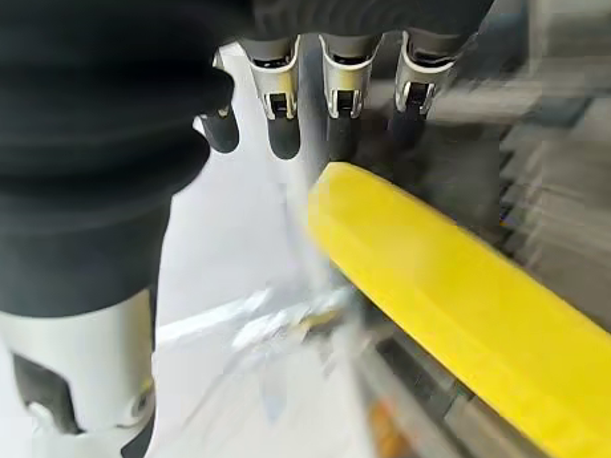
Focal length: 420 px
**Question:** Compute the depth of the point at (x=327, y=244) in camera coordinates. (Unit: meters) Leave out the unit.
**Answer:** 0.123

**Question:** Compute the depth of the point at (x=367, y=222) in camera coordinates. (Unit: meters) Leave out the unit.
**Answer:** 0.113

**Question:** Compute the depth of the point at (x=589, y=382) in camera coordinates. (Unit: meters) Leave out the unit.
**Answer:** 0.094

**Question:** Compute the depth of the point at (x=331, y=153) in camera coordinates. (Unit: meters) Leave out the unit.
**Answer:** 0.181

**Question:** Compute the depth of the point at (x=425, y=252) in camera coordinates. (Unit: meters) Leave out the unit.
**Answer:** 0.107

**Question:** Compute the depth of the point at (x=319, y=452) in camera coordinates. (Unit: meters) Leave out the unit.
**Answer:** 0.664

